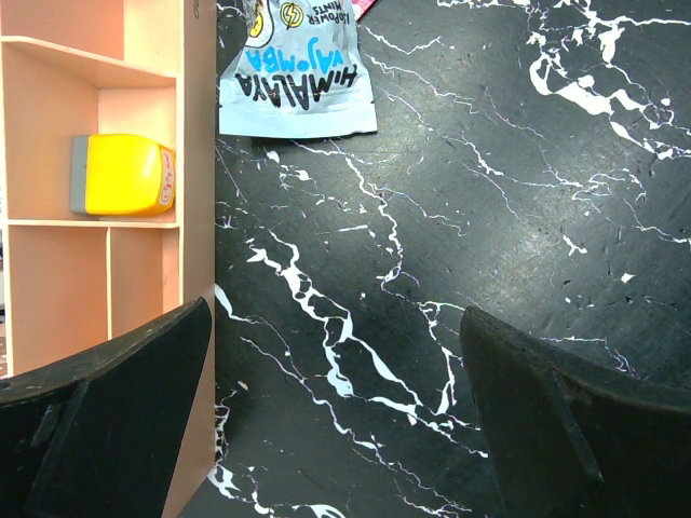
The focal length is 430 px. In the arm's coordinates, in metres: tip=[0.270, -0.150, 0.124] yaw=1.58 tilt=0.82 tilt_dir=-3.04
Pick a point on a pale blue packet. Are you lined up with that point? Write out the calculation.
Pale blue packet: pixel (296, 83)
Spot straight below the gripper: (354, 283)
Error right in the image ≈ -0.032 m
Error up in the image ≈ 0.115 m
Image right, in the arm's axes = (cos(yaw), sin(yaw)) = (cos(1.58), sin(1.58)) = (-0.009, 1.000)
Image up, in the arm's axes = (-sin(yaw), cos(yaw)) = (-1.000, -0.009)
Move = error right × image right + error up × image up = -0.032 × (-0.009, 1.000) + 0.115 × (-1.000, -0.009) = (-0.115, -0.033) m
Target = tip + move = (0.270, -0.150) + (-0.115, -0.033) = (0.155, -0.183) m
Distance to move = √((-0.115)² + (-0.033)²) = 0.120 m
Lined up (within 0.02 m)? 0.120 ≥ 0.02, so no
